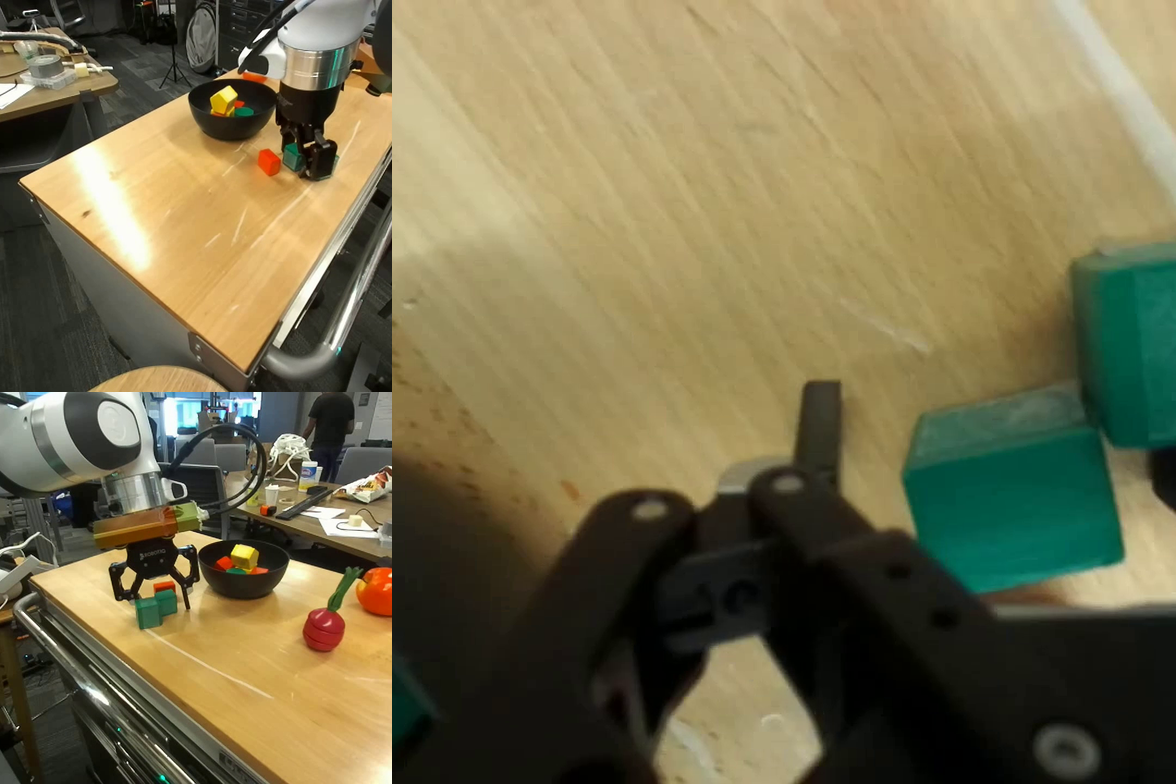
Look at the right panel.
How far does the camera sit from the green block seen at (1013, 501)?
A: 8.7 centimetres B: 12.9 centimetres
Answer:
B
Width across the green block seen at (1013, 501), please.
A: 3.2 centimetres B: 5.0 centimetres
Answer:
A
